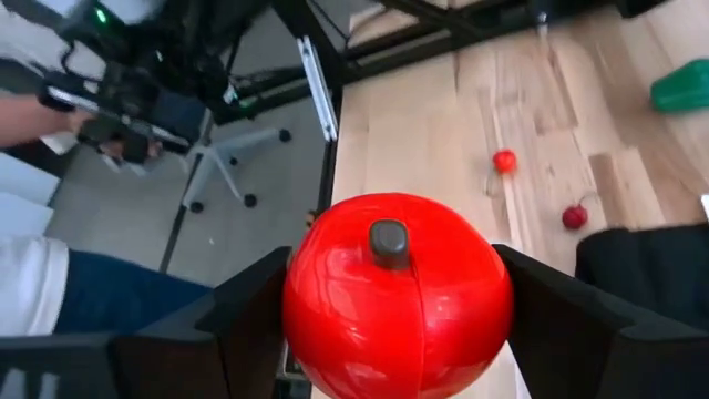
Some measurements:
Which horizontal side of the black cloth @ <646, 265> does the robot's hand occupy in the photo?
left
Which direction, right or left, gets the black cloth @ <646, 265> over to the large red toy fruit @ <397, 292>?
left
Against the black cloth @ <646, 265>, is the large red toy fruit @ <397, 292> nearer to or farther from the camera? Reply closer or farther.
closer
